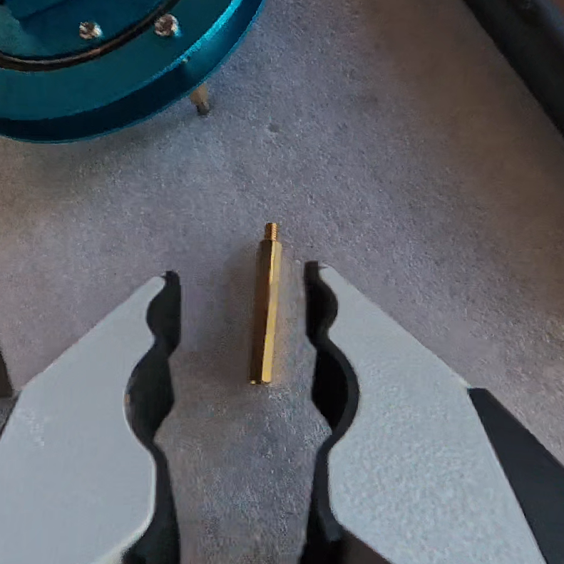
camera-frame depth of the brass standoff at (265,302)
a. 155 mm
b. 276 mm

a

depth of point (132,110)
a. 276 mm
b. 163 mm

b

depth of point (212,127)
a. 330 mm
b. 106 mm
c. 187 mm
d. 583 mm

c

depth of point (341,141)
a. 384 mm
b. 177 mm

b

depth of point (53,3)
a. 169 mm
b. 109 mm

a

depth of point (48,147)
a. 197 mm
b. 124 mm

a

